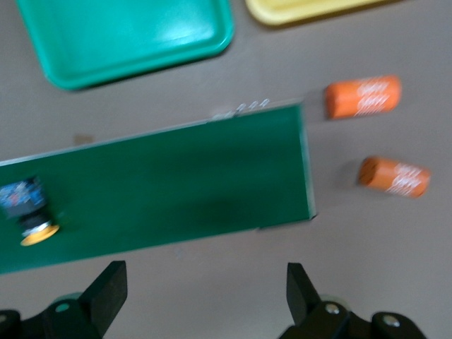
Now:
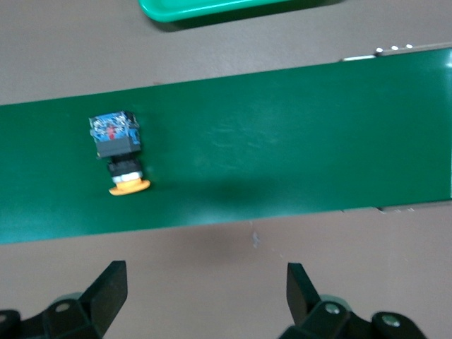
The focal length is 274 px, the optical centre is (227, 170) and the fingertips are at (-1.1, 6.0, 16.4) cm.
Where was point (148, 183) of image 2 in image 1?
[57, 228]
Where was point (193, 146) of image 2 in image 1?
[90, 196]
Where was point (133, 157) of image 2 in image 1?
[41, 211]
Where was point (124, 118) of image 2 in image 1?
[25, 185]
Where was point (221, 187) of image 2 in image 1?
[118, 225]
